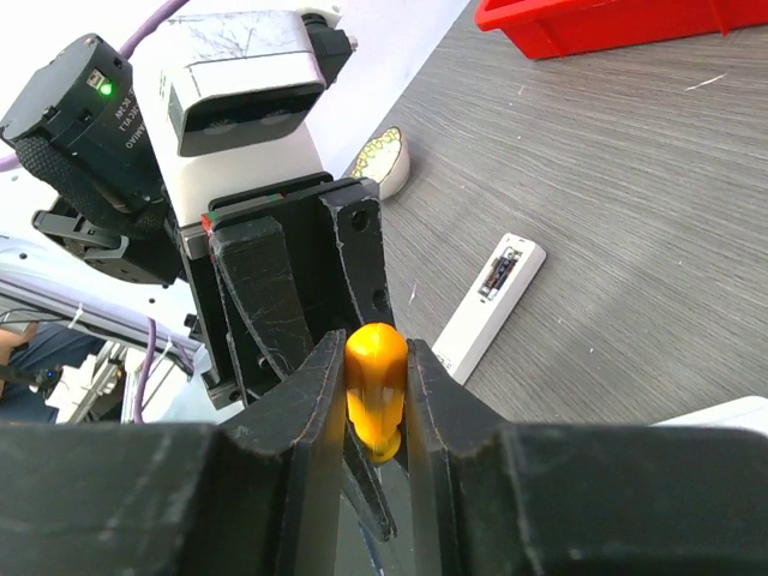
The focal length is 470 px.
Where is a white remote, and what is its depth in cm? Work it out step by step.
Pixel: (516, 261)
Endpoints: (467, 294), (505, 318)
Size in pixels = √((505 - 467)² + (318 - 294)²) = 45 px
True size ≈ 3.7 cm
Distance = focal length · true size / size in pixels = 470 · 3.7 / 45 = 38.6 cm
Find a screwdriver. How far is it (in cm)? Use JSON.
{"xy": [377, 348], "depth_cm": 12.4}
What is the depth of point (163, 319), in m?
0.458
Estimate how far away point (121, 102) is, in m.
0.184
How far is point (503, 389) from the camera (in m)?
0.351
